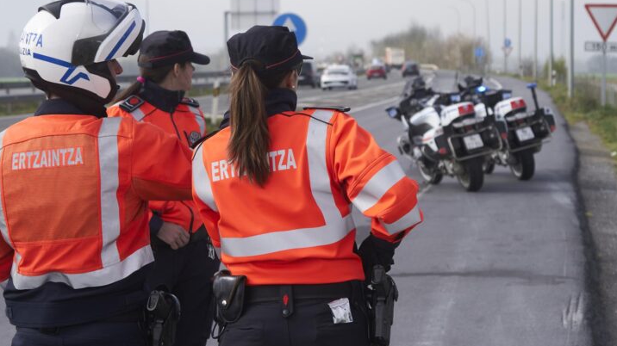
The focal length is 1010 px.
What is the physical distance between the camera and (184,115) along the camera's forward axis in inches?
176

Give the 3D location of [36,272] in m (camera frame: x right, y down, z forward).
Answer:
(-0.80, 0.29, 2.97)

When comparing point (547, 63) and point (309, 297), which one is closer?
point (309, 297)

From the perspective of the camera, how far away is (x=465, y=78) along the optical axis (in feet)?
48.6

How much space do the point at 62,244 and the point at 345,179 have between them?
0.85m

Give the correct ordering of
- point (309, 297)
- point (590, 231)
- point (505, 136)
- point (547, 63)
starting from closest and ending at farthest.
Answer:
point (309, 297)
point (590, 231)
point (505, 136)
point (547, 63)

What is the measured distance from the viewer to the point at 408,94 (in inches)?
581

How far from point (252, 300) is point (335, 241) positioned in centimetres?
31

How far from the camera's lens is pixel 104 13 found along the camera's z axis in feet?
10.3

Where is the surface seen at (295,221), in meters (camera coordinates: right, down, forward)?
(-0.04, 0.15, 3.04)

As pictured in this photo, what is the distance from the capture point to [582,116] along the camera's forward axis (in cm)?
2681

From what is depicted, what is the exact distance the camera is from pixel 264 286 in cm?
304

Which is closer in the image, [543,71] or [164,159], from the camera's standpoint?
[164,159]

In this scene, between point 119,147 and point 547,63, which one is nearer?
point 119,147

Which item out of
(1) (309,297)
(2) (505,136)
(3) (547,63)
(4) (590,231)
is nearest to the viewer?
(1) (309,297)

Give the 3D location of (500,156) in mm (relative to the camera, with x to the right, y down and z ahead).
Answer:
(2734, -240, 14388)

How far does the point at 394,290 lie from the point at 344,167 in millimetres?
451

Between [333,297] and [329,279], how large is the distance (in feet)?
0.18

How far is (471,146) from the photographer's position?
42.8ft

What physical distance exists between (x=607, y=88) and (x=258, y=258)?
3173cm

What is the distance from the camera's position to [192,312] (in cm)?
435

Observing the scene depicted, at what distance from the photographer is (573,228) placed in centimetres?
1005

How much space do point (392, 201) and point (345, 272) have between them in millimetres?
263
